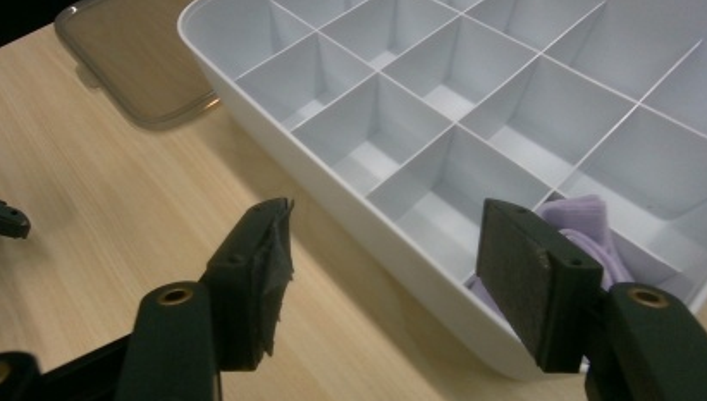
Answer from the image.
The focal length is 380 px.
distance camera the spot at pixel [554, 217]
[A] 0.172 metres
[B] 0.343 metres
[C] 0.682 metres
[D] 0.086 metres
A
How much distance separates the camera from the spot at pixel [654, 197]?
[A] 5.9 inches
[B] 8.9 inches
B
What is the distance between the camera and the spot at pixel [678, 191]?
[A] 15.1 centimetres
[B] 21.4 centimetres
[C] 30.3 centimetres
B
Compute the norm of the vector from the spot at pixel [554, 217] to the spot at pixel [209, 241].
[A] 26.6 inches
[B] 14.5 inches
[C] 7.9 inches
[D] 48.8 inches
C
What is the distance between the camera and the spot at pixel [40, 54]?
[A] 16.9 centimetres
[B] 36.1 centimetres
B
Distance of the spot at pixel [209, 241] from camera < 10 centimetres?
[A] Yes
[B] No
B
